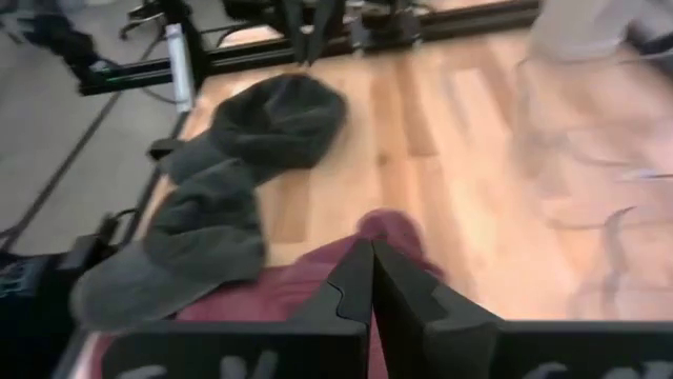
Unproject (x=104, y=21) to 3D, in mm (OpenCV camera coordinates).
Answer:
(-2260, -1643, 3281)

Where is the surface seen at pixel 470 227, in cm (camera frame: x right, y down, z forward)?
(14.4, 4.0, 37.0)

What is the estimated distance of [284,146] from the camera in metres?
0.451

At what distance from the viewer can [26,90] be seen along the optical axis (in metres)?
2.692

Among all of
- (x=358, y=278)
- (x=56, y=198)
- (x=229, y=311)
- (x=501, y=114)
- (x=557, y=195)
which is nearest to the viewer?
(x=358, y=278)

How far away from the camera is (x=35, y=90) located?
2672mm

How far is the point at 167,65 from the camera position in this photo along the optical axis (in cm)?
70.2

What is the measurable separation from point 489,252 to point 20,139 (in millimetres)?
2957

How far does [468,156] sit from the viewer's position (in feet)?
1.426

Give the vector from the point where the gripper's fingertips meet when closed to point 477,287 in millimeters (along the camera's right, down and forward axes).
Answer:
(125, 74, 219)

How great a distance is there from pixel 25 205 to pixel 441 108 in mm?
2213

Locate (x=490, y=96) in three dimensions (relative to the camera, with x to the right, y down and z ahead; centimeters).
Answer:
(22.5, -13.9, 50.1)

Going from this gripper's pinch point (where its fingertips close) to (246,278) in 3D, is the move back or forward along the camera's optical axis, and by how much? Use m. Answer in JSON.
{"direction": "forward", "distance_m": 0.192}

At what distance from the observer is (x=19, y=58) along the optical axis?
3.132 meters

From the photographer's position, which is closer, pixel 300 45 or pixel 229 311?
pixel 229 311

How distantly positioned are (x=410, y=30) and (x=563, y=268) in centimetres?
46.8

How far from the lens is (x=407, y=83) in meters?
0.555

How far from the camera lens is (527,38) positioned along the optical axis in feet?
1.895

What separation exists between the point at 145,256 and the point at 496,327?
13.58 inches

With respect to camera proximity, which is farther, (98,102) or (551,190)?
(98,102)

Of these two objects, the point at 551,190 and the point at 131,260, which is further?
the point at 551,190

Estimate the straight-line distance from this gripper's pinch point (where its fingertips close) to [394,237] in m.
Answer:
0.224

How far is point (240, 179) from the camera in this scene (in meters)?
0.403

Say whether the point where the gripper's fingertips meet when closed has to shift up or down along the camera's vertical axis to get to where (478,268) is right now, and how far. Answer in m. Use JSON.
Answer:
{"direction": "down", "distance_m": 0.059}

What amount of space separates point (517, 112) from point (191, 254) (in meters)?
0.446

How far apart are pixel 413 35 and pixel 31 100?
3.186 m

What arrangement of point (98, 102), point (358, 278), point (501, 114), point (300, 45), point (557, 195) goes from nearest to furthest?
point (358, 278) < point (300, 45) < point (557, 195) < point (501, 114) < point (98, 102)
